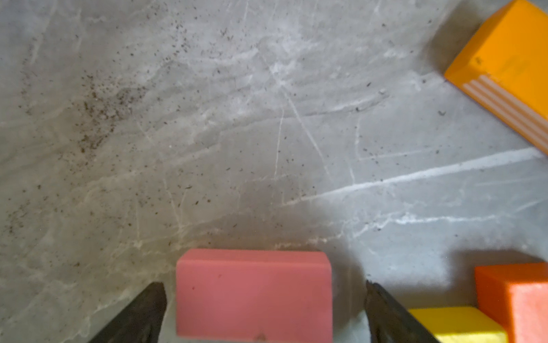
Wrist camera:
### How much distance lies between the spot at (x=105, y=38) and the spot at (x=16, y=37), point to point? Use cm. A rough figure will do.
5 centimetres

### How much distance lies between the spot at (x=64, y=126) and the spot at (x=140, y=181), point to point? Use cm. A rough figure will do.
5 centimetres

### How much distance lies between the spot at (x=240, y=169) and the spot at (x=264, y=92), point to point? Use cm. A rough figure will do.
3 centimetres

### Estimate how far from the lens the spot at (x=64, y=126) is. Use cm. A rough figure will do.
10 centimetres

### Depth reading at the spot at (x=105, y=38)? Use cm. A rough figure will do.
10 centimetres

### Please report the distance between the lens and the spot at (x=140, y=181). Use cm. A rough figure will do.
10 centimetres

